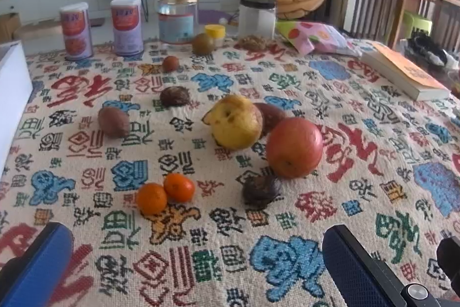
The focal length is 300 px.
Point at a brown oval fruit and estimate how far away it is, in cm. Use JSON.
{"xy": [113, 120], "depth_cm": 38.2}
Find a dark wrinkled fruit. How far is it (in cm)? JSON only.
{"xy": [260, 189], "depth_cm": 29.5}
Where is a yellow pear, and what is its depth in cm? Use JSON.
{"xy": [236, 118], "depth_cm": 35.1}
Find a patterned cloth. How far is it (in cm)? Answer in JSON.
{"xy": [211, 305], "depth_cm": 22.4}
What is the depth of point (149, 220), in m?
0.297
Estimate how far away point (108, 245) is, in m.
0.272
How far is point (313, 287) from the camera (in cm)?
23.3
